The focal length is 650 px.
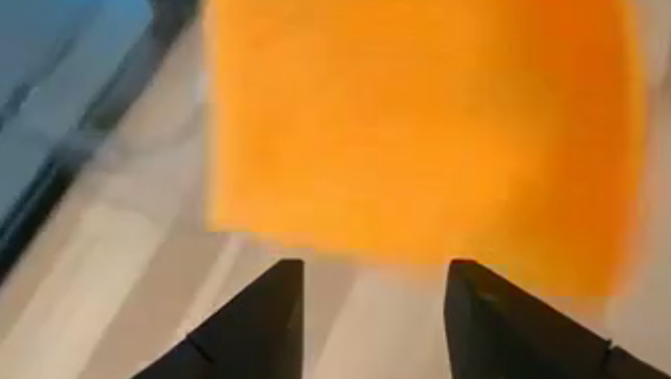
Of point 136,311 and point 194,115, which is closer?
point 136,311

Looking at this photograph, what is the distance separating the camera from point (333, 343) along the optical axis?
380 mm

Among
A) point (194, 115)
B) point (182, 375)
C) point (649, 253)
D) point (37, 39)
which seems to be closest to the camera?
point (182, 375)

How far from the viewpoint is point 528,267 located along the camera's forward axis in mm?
129

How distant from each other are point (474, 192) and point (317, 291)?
28.5 centimetres

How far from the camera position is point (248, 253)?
1.405 ft

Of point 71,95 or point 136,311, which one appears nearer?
point 136,311

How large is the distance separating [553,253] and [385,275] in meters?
0.273

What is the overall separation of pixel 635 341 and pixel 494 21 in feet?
0.931

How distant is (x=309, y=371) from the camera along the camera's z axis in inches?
14.71

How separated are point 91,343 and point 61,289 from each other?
5.2 centimetres

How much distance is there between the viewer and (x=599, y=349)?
73 mm

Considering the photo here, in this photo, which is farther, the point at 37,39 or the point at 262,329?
the point at 37,39

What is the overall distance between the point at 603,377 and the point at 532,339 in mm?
10

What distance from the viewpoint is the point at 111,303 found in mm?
428

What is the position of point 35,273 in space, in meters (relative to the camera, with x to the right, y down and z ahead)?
(-0.213, 0.059, 0.456)

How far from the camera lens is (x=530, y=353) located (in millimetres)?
74

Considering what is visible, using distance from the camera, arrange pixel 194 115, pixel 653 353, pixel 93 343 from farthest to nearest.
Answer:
pixel 194 115
pixel 93 343
pixel 653 353

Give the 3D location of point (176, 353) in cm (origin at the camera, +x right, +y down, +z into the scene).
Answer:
(-1.7, 1.8, 7.1)

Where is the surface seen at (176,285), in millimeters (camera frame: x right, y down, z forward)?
(-104, 63, 425)

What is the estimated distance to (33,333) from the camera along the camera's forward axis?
0.429m

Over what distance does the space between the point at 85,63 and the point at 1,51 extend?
1821 millimetres

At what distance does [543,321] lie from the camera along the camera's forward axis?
81mm
